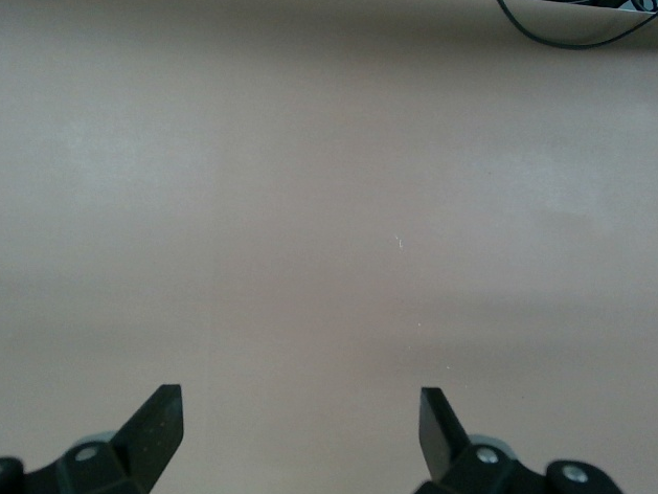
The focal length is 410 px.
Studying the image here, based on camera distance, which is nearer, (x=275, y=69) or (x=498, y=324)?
(x=275, y=69)

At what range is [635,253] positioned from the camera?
1.934ft

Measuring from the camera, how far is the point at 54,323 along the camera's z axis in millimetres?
564

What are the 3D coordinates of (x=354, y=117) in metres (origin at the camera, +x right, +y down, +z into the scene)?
(0.035, -0.179, 0.561)

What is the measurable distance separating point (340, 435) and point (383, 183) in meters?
0.371

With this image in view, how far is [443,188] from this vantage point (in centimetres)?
57.3

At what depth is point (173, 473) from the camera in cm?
58.4

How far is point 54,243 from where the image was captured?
55.6 centimetres

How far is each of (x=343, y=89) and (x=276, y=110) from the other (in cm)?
9.7

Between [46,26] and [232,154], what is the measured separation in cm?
29.3

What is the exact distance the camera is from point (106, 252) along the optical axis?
56.0cm

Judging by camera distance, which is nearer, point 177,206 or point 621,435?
point 177,206

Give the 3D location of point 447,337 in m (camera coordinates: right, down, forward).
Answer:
(0.173, 0.132, 0.587)

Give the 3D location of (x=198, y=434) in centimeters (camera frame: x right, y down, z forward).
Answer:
(-18.9, 27.1, 58.2)

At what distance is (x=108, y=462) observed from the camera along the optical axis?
104mm

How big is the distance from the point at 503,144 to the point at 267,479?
0.594 m

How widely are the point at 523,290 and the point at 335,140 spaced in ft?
1.143

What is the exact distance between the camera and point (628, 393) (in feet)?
1.978

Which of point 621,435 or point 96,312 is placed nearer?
point 96,312

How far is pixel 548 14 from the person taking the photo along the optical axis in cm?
55.7

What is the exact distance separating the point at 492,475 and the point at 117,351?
58.9 cm
